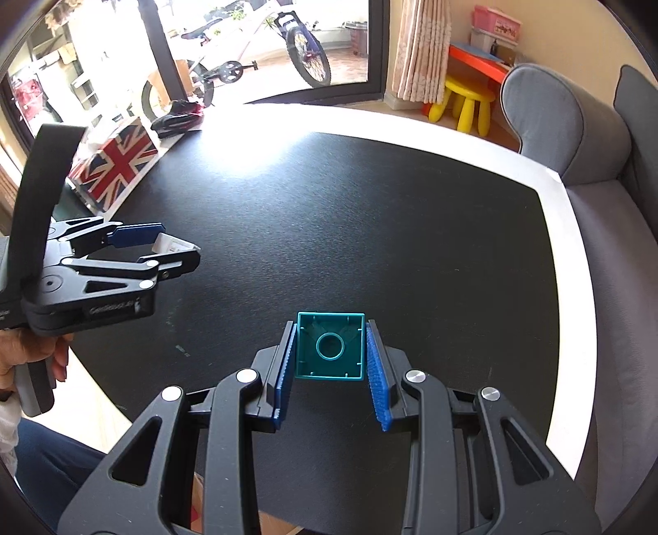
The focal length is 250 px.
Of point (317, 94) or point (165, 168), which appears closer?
point (165, 168)

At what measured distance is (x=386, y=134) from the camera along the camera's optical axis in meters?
0.335

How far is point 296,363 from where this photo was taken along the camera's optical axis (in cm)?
10.7

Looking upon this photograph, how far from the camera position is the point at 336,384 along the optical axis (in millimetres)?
181

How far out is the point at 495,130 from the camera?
1.084 metres

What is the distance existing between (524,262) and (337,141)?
291mm

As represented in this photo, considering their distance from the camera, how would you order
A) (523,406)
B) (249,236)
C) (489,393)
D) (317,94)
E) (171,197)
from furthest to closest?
(317,94) → (171,197) → (249,236) → (523,406) → (489,393)

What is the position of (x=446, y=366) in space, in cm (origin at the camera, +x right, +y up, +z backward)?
(9.6, -8.1, -18.0)

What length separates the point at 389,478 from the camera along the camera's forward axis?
0.456 ft

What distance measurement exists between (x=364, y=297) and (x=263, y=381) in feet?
0.486

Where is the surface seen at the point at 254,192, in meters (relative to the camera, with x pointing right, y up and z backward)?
(-0.090, 0.089, -0.288)

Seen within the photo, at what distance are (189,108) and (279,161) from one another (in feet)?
1.119

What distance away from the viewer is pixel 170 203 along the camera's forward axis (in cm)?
29.7

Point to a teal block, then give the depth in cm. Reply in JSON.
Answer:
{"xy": [330, 347], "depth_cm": 11.0}

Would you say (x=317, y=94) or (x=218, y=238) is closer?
(x=218, y=238)

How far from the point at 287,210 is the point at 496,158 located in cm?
33.1

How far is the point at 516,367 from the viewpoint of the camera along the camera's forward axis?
0.556 feet

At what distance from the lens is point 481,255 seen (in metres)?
0.227
